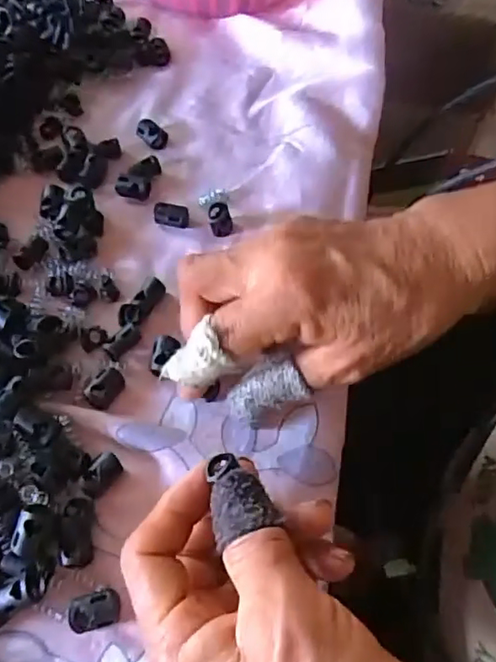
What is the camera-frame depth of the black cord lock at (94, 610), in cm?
23.7
